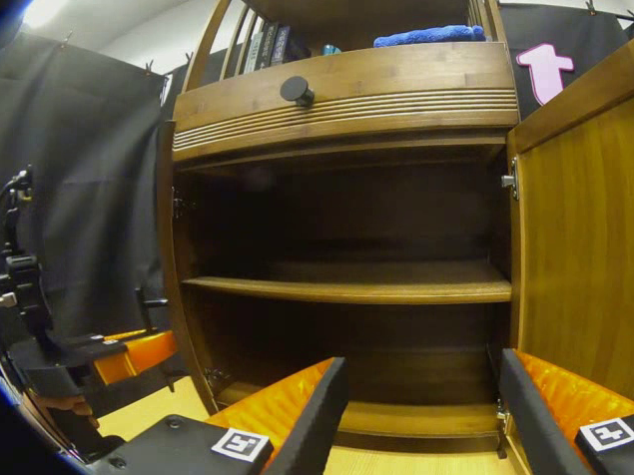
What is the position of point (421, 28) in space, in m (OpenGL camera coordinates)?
(0.243, 0.669, -0.686)

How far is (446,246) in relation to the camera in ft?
2.395

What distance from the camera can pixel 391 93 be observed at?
377mm

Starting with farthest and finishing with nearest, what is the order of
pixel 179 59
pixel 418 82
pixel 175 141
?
pixel 179 59
pixel 175 141
pixel 418 82

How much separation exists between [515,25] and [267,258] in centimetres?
119.7

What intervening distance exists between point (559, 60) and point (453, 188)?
68.3 cm

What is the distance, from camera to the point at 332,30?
75.8cm

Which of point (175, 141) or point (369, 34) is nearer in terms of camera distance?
point (175, 141)

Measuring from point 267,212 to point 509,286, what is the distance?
667mm

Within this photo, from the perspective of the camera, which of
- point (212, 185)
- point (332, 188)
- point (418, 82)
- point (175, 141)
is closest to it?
point (418, 82)

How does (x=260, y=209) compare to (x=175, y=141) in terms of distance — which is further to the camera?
(x=260, y=209)

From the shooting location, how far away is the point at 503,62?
0.315 m

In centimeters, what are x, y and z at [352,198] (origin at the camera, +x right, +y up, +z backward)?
(9.1, 11.5, -81.6)

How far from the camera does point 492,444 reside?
0.446 m

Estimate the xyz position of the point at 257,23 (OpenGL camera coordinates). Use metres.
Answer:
(-0.243, 0.705, -0.756)

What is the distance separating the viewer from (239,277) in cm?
60.5

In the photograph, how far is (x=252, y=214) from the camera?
81.3cm

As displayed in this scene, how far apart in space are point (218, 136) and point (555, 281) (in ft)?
1.692

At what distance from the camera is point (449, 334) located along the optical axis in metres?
0.767

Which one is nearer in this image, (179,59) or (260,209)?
(260,209)

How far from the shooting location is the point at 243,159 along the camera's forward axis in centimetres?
49.3

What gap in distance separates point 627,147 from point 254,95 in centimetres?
49.5

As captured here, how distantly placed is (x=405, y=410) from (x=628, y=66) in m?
0.673
